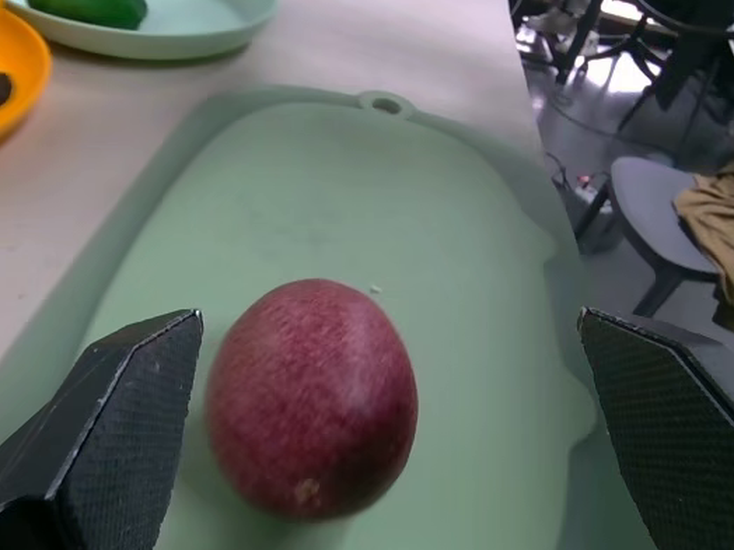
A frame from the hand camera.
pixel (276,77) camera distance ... 0.351 metres
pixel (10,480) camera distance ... 0.056 metres
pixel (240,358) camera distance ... 0.130 metres
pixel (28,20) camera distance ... 0.297 metres
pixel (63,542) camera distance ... 0.056 metres
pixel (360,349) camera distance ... 0.131 metres
